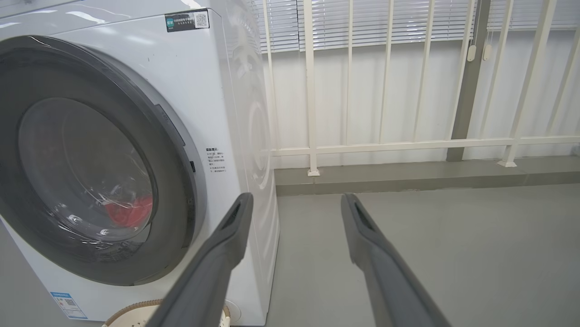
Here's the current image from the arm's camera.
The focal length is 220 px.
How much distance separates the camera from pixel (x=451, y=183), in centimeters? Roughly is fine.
About 125cm
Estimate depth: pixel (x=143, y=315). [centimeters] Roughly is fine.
About 54cm
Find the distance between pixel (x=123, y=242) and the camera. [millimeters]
About 482mm
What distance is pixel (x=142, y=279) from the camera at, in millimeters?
About 470mm
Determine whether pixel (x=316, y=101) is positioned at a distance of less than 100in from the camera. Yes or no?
Yes
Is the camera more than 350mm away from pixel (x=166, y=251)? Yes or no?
Yes
